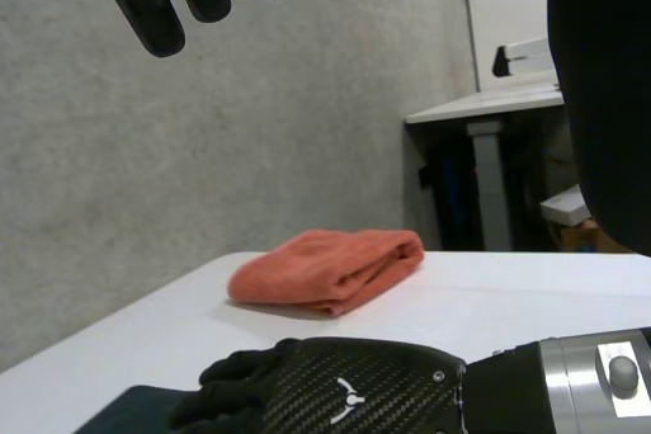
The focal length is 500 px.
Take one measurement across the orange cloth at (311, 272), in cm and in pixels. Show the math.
Real size ≈ 24.3 cm
Edges: (235, 272), (410, 272)
Size in the image = 410 - 235 = 175 px
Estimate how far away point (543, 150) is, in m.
2.08
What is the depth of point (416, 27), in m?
2.00
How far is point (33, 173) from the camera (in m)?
0.68
